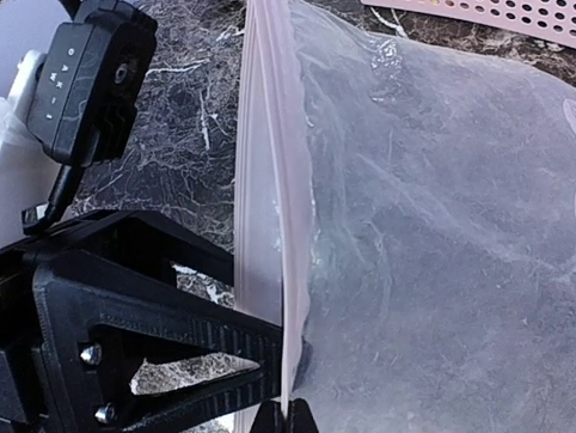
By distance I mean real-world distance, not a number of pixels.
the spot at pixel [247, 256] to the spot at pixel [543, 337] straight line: 21.5 centimeters
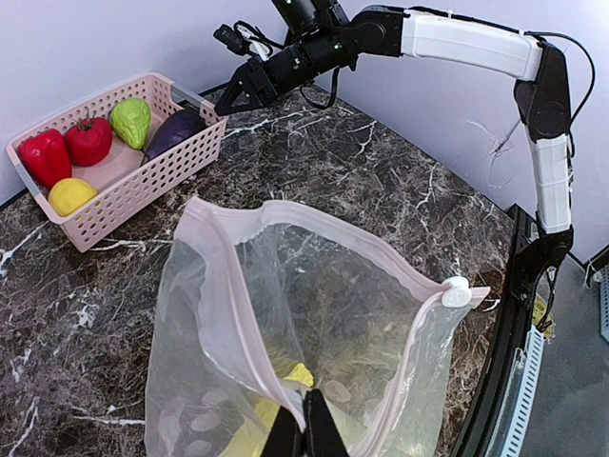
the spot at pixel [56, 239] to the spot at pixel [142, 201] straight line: 13.6 centimeters
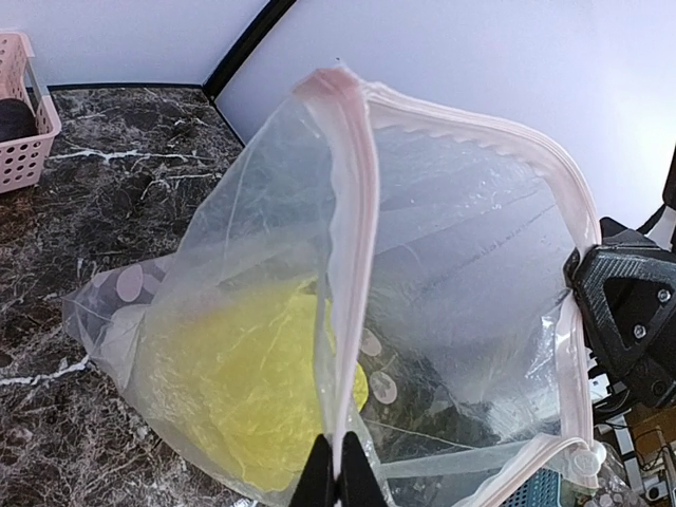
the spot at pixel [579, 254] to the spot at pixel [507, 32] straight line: 52.1 centimeters
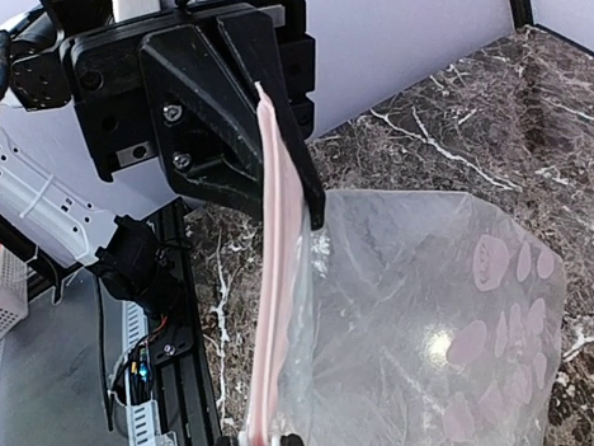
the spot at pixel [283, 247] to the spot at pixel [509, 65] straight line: 65.9 centimeters
